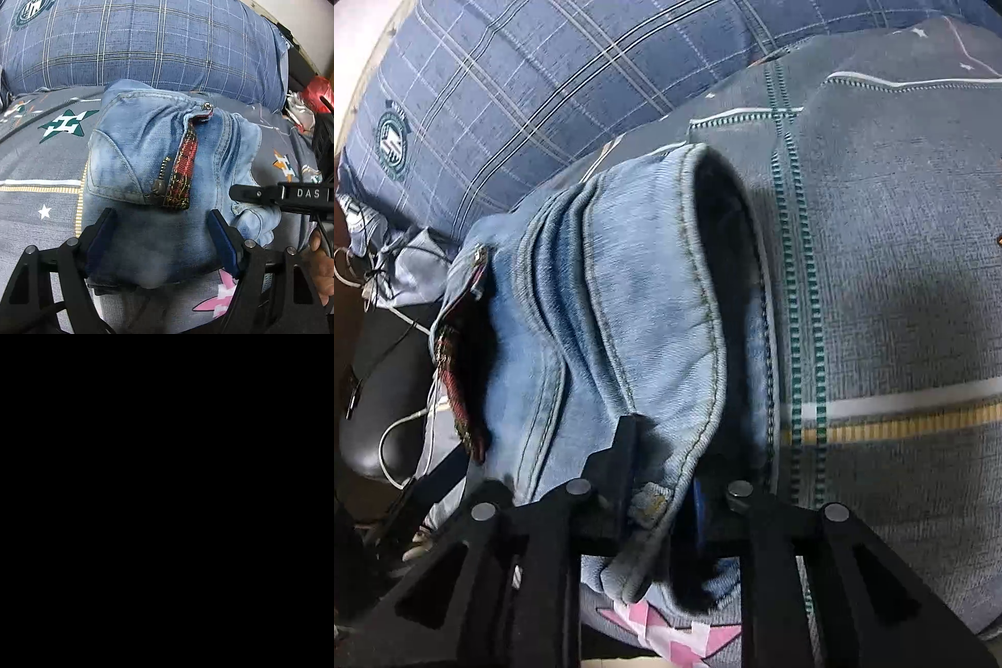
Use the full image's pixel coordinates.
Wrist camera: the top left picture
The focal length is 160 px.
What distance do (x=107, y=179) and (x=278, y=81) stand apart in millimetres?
804

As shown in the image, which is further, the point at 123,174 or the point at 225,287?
the point at 225,287

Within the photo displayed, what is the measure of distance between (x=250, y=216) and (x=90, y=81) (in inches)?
17.95

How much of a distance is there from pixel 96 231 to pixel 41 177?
0.473ft

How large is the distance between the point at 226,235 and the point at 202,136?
0.090 meters

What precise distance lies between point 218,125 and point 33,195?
22.4 centimetres

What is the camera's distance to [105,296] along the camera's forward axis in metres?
0.108

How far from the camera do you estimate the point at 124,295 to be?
115mm

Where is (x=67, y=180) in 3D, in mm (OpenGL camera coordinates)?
(-121, -16, -165)

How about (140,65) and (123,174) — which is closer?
(123,174)

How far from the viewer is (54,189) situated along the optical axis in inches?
6.03

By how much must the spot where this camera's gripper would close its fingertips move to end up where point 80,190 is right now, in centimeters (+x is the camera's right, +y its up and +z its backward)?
(-9.6, 1.0, -3.4)

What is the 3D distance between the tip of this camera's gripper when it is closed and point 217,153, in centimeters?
7.3

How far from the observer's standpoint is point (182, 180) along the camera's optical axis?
11.4 cm

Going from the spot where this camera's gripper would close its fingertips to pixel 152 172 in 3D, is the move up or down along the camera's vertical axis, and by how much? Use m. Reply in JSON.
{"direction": "up", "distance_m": 0.033}

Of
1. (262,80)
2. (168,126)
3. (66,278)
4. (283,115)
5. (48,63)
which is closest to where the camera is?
(66,278)

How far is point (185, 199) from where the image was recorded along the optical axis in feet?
0.372

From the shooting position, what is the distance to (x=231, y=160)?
147 mm

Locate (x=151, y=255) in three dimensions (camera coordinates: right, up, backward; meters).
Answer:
(-0.011, -0.063, -0.100)

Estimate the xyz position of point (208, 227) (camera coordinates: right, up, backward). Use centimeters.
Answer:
(3.2, -4.6, -11.2)

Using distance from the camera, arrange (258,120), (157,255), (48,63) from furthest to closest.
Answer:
(258,120) → (48,63) → (157,255)

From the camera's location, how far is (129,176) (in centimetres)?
11.1

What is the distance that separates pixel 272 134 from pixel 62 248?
0.517 m

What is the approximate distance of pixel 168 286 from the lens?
0.129 m

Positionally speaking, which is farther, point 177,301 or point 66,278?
point 177,301

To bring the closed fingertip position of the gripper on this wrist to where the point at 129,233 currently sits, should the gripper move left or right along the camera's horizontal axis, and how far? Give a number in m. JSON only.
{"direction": "left", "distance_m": 0.021}

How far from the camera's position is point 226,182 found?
0.467 feet
